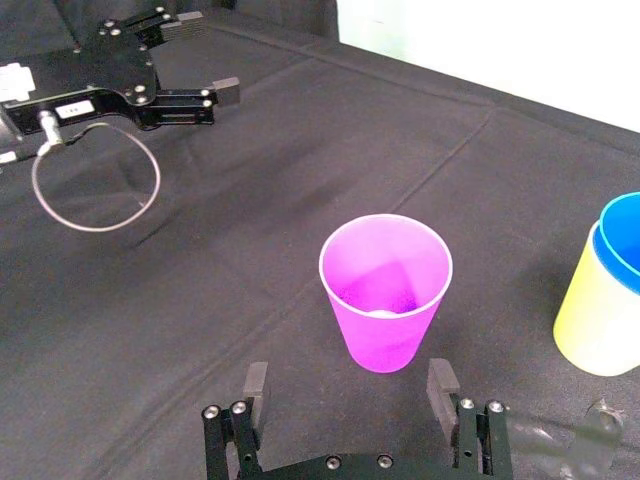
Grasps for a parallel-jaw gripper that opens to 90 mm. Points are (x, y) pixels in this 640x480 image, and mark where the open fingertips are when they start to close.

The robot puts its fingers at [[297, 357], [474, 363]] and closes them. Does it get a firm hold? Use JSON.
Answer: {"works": false, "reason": "slips"}

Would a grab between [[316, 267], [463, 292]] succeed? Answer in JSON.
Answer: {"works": true}

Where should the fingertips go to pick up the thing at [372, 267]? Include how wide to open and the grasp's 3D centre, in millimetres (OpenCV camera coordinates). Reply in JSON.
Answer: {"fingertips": [[305, 290], [465, 299]], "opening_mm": 85, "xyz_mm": [32, 26, 212]}

